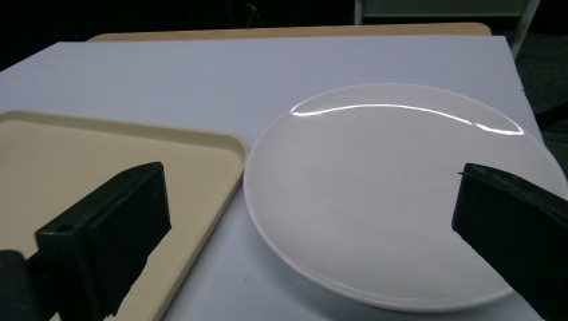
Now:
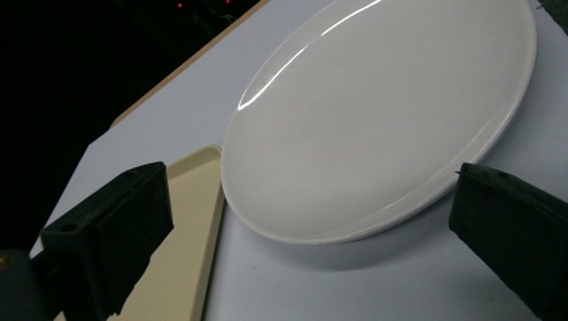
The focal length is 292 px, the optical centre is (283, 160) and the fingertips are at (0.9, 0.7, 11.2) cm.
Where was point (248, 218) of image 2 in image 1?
[262, 226]
